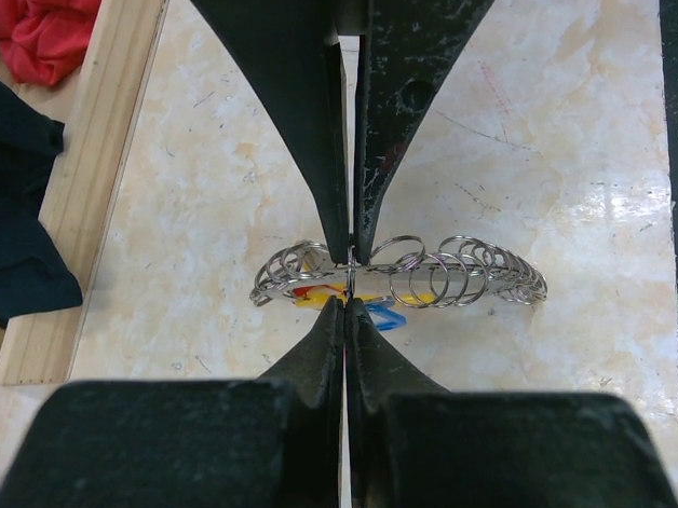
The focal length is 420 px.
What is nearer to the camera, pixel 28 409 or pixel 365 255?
pixel 365 255

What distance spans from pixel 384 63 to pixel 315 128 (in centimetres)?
2.5

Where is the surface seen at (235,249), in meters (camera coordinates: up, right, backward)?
(0.003, -0.078, -0.319)

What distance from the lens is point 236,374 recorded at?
0.295 metres

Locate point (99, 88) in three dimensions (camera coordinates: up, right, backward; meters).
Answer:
(0.145, -0.210, -0.370)

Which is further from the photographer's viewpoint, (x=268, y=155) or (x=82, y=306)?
(x=82, y=306)

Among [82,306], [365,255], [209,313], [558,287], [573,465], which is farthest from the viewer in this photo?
[82,306]

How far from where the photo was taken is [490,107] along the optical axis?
25.9 centimetres

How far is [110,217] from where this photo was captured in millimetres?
388

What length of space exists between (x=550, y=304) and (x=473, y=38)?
179 millimetres

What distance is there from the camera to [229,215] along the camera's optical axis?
0.329m

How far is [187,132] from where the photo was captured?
14.62 inches

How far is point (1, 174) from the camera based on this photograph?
13.44 inches

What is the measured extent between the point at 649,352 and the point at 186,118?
37.6 cm

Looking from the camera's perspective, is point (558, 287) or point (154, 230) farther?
point (154, 230)

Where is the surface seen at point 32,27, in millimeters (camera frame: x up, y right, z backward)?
(233, -315, -434)

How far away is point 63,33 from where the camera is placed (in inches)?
16.96

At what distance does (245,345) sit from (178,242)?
0.111m

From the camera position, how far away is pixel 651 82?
0.224 meters

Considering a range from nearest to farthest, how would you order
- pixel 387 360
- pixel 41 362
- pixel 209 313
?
pixel 387 360 → pixel 209 313 → pixel 41 362

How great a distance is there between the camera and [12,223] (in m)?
0.334

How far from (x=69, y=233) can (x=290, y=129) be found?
0.333m

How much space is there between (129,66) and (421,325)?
1.181 feet
